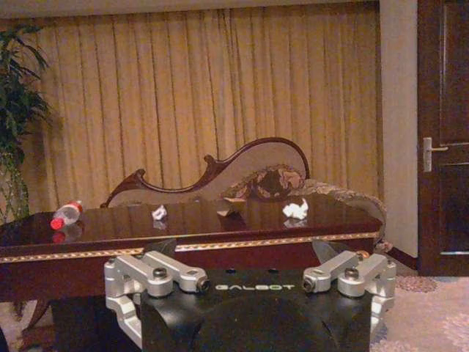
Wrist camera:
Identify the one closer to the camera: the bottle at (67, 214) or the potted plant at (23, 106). It looks like the bottle is nearer.
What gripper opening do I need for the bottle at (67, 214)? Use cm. I'd estimate 6.5 cm.
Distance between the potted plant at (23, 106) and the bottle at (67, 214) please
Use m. Straight line: 1.757 m.
